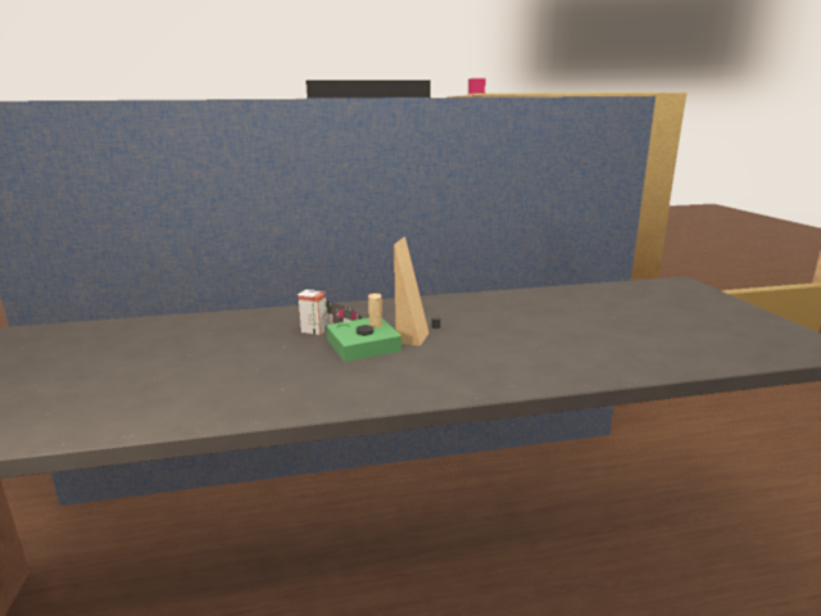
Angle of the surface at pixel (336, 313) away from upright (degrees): 0 deg
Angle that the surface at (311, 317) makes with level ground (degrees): 90 deg
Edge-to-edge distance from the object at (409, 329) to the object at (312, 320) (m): 0.155 metres
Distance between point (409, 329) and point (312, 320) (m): 0.200 metres
